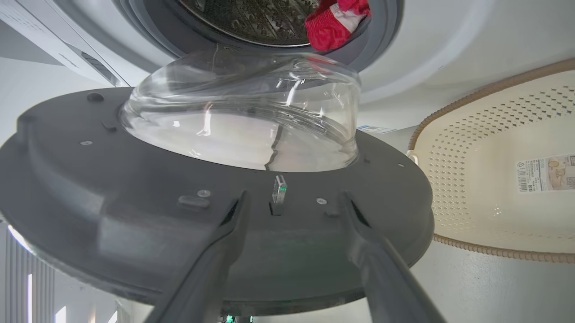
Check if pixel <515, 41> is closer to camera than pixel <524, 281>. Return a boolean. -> True
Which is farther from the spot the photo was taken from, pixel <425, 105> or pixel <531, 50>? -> Pixel <425, 105>
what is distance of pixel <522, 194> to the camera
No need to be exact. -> Around 377 mm
